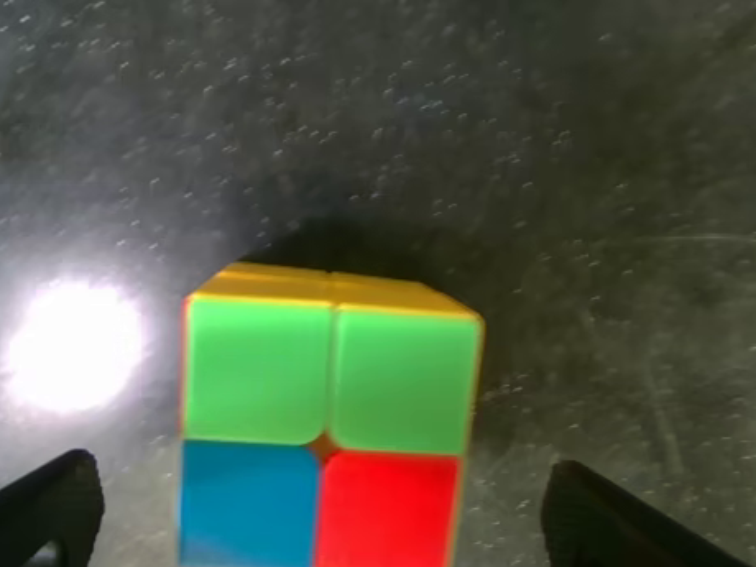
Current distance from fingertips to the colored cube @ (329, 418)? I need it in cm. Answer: 1.4 centimeters
